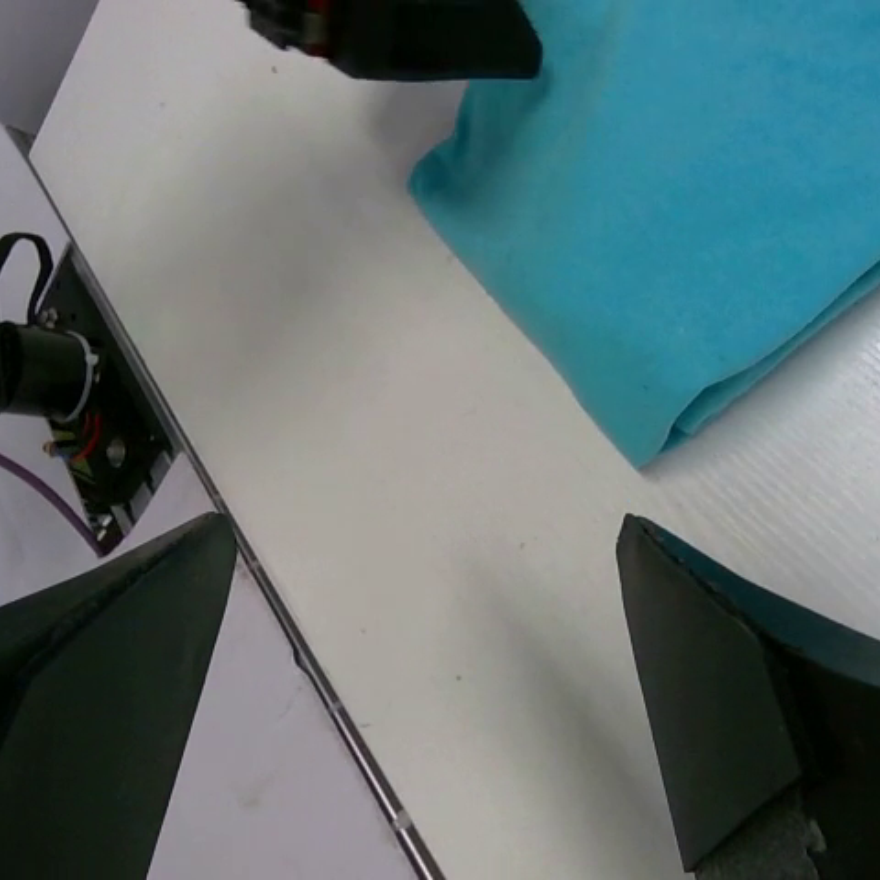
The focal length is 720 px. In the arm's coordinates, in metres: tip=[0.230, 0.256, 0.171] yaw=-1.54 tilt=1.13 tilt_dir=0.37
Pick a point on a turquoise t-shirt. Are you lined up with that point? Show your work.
Turquoise t-shirt: pixel (748, 186)
Spot straight below the gripper: (672, 539)
Error right in the image ≈ 0.041 m
Error up in the image ≈ 0.121 m
Image right, in the arm's axes = (cos(yaw), sin(yaw)) = (cos(-1.54), sin(-1.54)) = (0.031, -1.000)
Image up, in the arm's axes = (-sin(yaw), cos(yaw)) = (1.000, 0.031)
Move = error right · image right + error up · image up = 0.041 · (0.031, -1.000) + 0.121 · (1.000, 0.031) = (0.122, -0.037) m
Target = tip + move = (0.230, 0.256) + (0.122, -0.037) = (0.352, 0.219) m
Distance to move = √(0.122² + (-0.037)²) = 0.127 m
Lined up (within 0.02 m)? 0.127 ≥ 0.02, so no
